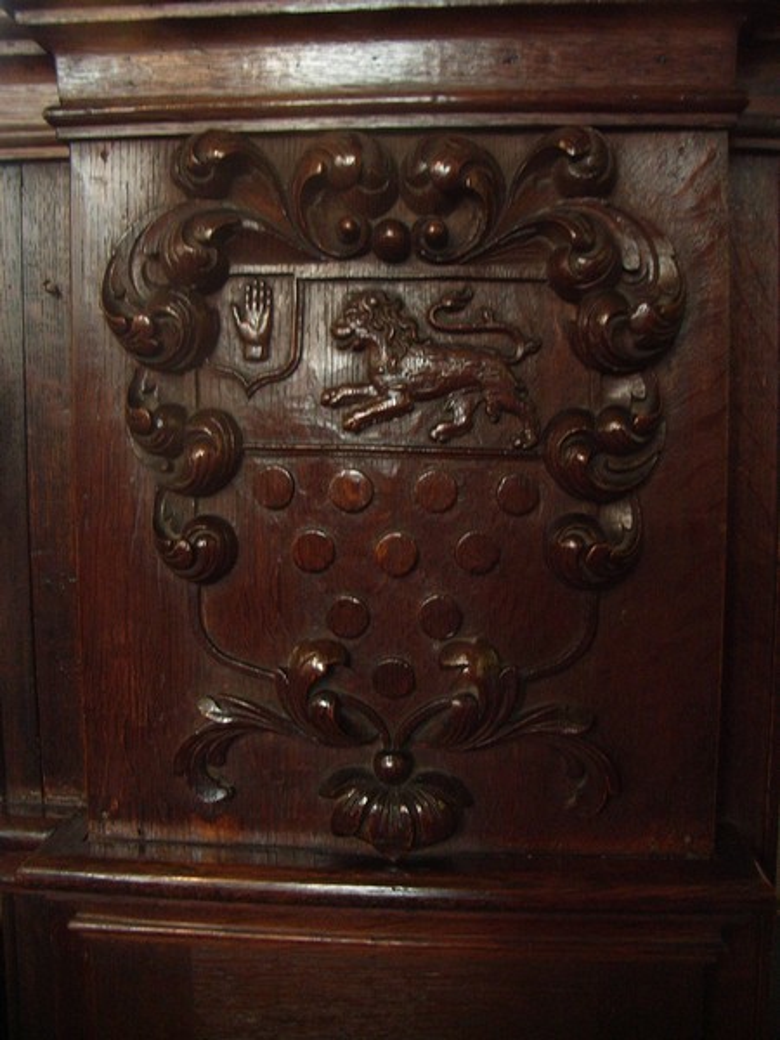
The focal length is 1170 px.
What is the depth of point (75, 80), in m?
0.642
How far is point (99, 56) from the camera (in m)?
0.640
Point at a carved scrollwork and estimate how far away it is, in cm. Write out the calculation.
Pixel: (396, 775)
Endpoints: (181, 747), (597, 747)
Apparent size = 597 - 181 = 416 px
Actual size: about 23.4 cm
Distance = focal length * actual size / apparent size = 1170 * 23.4 / 416 = 65.8 cm
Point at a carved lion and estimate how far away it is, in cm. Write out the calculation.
Pixel: (425, 371)
Endpoints: (333, 337), (534, 409)
Apparent size = sqrt((534 - 333)^2 + (409 - 337)^2) = 214 px
Actual size: about 11.7 cm
Distance = focal length * actual size / apparent size = 1170 * 11.7 / 214 = 64.0 cm
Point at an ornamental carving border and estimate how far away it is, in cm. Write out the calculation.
Pixel: (571, 444)
Endpoints: (378, 137), (415, 845)
Apparent size = sqrt((415 - 378)^2 + (845 - 137)^2) = 709 px
Actual size: about 38.8 cm
Distance = focal length * actual size / apparent size = 1170 * 38.8 / 709 = 64.0 cm
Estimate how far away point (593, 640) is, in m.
0.657
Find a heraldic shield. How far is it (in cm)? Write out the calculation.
Pixel: (399, 460)
Endpoints: (394, 137), (399, 855)
Apparent size = sqrt((399 - 394)^2 + (855 - 137)^2) = 718 px
Actual size: about 39.9 cm
Distance = focal length * actual size / apparent size = 1170 * 39.9 / 718 = 65.0 cm
